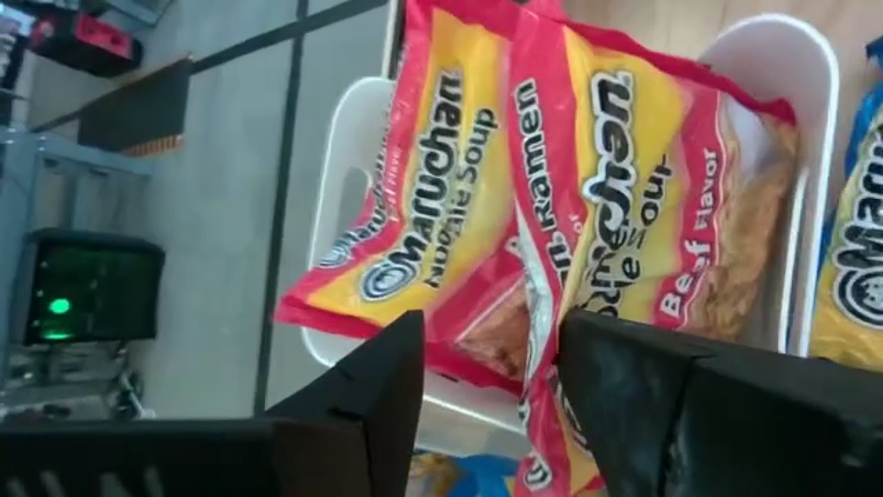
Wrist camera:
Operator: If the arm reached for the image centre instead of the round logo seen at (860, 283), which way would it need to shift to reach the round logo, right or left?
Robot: right
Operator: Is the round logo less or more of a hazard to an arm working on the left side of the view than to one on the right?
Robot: less
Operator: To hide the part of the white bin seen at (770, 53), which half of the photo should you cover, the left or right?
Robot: right
